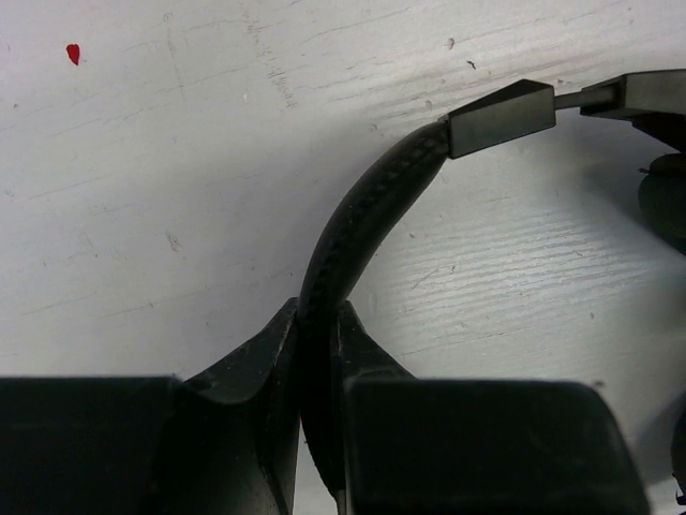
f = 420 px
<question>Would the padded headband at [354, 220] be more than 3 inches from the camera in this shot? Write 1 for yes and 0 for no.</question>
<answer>1</answer>
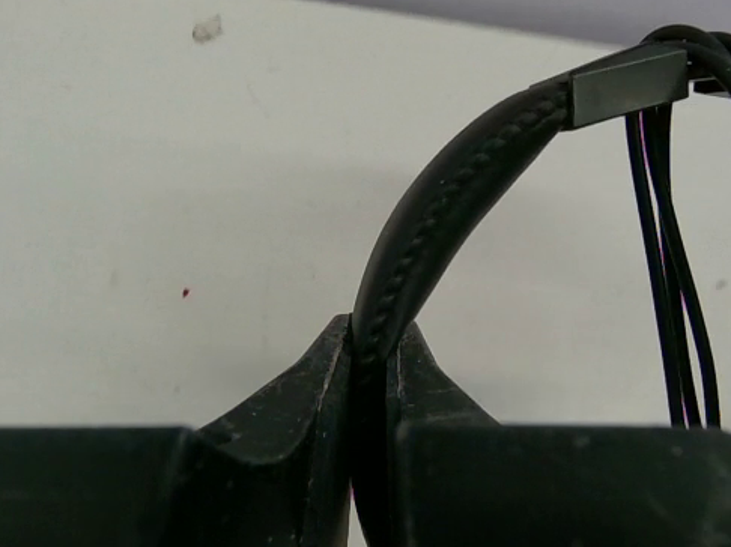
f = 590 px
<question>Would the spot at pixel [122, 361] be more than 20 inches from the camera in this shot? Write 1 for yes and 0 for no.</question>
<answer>0</answer>
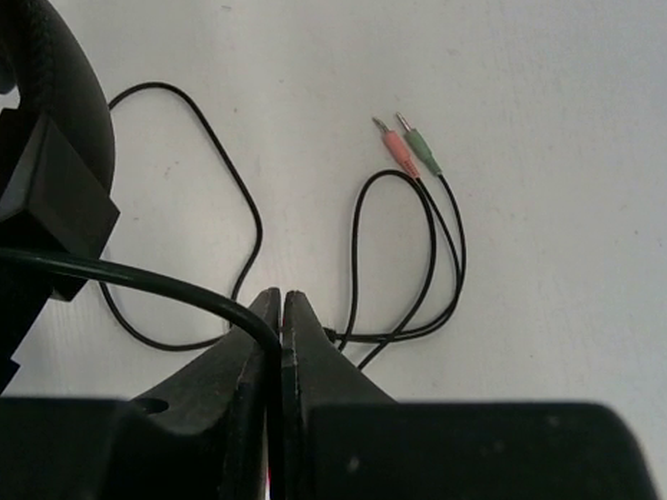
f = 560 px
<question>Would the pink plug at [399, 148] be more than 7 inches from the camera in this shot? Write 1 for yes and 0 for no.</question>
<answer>1</answer>
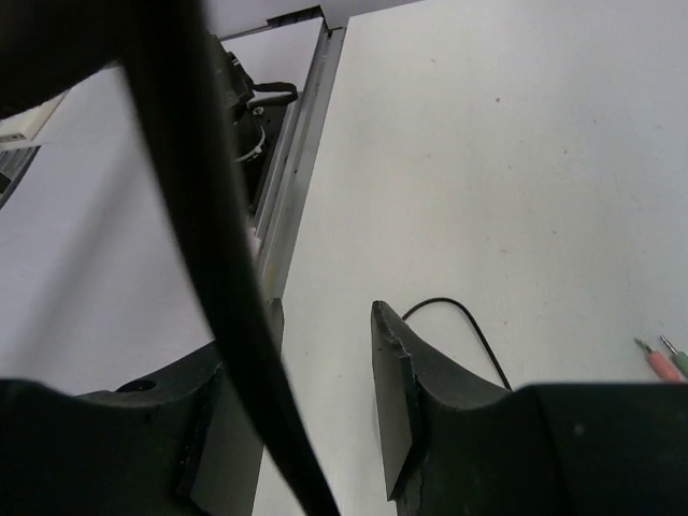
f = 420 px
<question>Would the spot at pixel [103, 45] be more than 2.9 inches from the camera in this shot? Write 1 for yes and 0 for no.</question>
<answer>1</answer>
